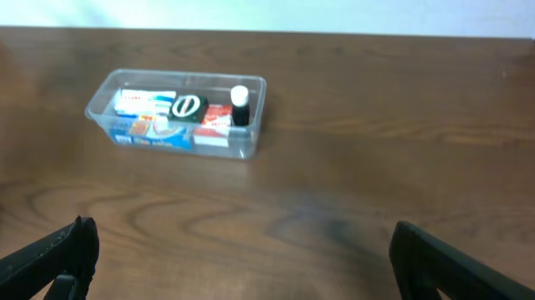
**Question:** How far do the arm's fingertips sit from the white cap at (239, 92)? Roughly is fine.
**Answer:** Roughly 0.42 m

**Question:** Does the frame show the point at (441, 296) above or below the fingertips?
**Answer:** Below

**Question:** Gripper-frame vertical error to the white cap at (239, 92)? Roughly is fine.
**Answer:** 0.07 m down

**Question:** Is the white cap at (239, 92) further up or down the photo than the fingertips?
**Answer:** Up

